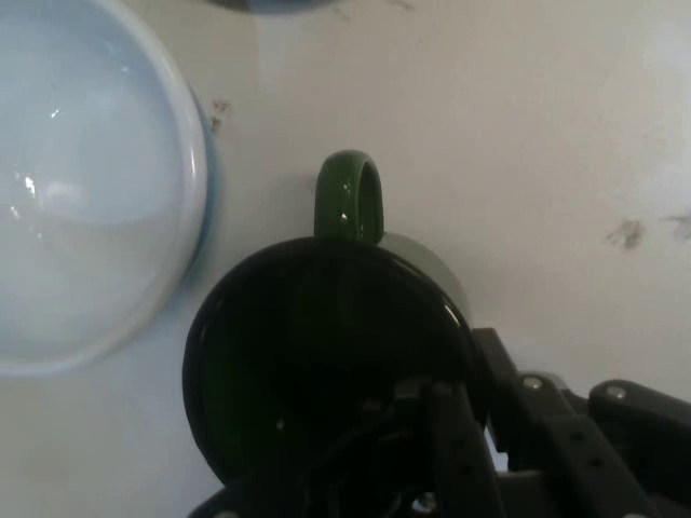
> How far does the surface at [87, 25] lie from the point of view of this shot, in inches? No need to be exact.
9
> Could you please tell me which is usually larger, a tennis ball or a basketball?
A basketball is larger.
> How far away does the point at [86, 194] sit from the point where this was shot, in inches? No need to be exact.
11
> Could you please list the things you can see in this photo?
I can see a mug, a white rounded dish, a dark object partly visible at the top edge, and a black gripper, all over a pale surface.
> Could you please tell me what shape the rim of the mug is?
It is round.
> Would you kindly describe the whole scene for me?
This is a close view looking down at a pale, slightly marked surface. A dark green mug sits near the middle with a glossy white dish to its left, and a black mechanical gripper reaches in from the bottom right.
